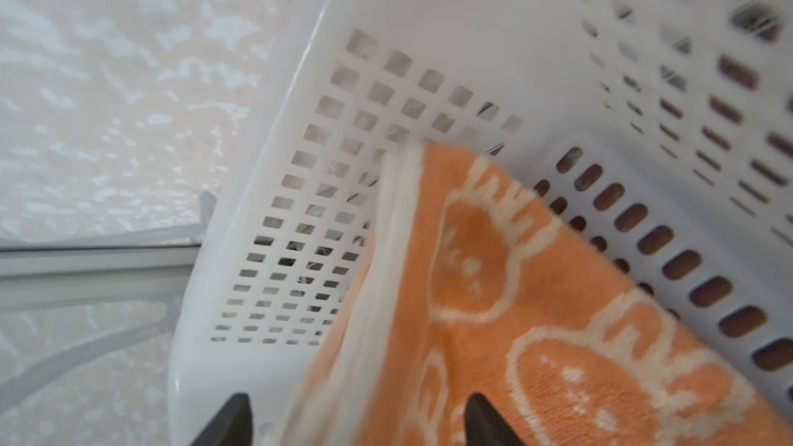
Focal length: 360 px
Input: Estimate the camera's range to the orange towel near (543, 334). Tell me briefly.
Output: The orange towel near (543, 334) sits about 4.6 inches away.
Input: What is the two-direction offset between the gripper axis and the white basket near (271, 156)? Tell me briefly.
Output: Translate 1.1 inches left and 1.9 inches up.
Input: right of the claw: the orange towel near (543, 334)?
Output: Yes
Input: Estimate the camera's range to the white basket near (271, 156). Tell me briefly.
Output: 4.8 inches from the camera.
